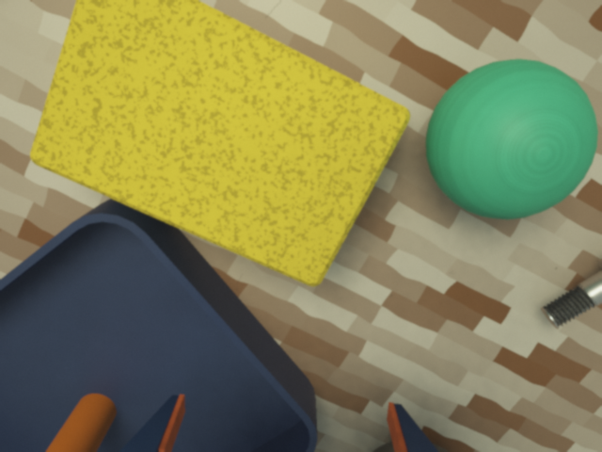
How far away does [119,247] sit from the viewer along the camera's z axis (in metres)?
0.211

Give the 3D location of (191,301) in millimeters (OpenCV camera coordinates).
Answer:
(-51, 35, 220)

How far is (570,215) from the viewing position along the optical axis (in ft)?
0.687

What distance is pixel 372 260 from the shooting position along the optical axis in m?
0.216

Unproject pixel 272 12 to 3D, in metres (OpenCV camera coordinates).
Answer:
(-0.011, -0.083, 0.184)

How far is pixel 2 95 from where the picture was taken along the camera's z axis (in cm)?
19.3

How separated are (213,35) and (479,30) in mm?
106

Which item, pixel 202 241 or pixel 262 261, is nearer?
pixel 262 261

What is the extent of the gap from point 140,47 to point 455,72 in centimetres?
12.1

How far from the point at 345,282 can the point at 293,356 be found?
0.047 metres

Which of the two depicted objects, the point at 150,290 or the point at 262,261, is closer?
the point at 262,261

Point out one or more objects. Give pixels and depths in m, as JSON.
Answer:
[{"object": "bolt", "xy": [575, 300], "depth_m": 0.209}, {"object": "ball", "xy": [512, 138], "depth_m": 0.144}, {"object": "sponge", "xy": [215, 130], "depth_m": 0.157}, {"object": "tray", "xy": [141, 343], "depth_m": 0.226}]

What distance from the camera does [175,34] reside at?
148 millimetres

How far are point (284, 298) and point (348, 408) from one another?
0.070 meters

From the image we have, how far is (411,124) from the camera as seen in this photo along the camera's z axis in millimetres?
197

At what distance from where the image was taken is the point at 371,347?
23.1 cm

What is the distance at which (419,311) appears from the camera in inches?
8.83

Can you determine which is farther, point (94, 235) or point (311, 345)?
point (311, 345)
